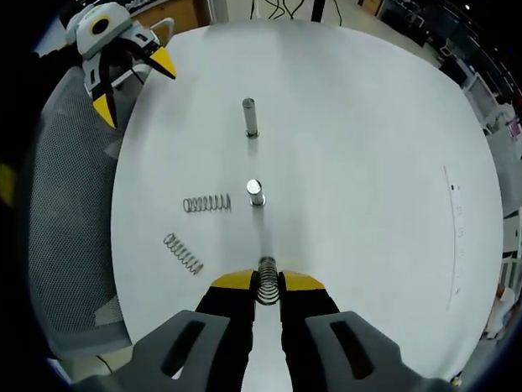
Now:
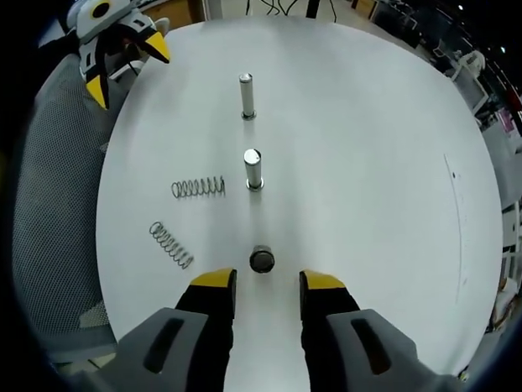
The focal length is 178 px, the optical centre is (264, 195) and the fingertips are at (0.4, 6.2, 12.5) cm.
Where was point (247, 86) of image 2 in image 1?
[250, 110]
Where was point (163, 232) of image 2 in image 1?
[176, 242]
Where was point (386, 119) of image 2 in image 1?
[386, 132]
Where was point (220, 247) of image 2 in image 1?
[228, 254]
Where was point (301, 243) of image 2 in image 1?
[300, 252]
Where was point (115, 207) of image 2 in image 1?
[129, 218]
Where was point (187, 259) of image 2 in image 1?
[197, 266]
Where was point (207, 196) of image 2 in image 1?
[215, 212]
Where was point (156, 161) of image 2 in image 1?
[167, 176]
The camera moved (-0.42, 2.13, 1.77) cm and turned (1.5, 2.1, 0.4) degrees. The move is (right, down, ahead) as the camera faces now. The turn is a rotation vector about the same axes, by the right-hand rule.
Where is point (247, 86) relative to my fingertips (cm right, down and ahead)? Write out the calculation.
Match in image 1: (250, 110)
Lens distortion: too large to triangulate
Depth by eye ≈ 14.1 cm
Right of the camera ≈ -1.5 cm
Down from the camera ≈ -9.9 cm
From the fingertips = (right, down, depth) - fingertips = (-1.5, -9.9, 14.1) - (0.4, 6.2, 12.5) = (-1.9, -16.1, 1.6) cm
If I closed now, would that point be between the fingertips? no
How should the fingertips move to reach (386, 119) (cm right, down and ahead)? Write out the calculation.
Match in image 1: (386, 132)
Lens distortion: too large to triangulate
Depth by eye ≈ 20.1 cm
Right of the camera ≈ 18.1 cm
Down from the camera ≈ -11.2 cm
From the fingertips = (right, down, depth) - fingertips = (18.1, -11.2, 20.1) - (0.4, 6.2, 12.5) = (17.7, -17.4, 7.6) cm
If I closed now, would that point be between the fingertips? no
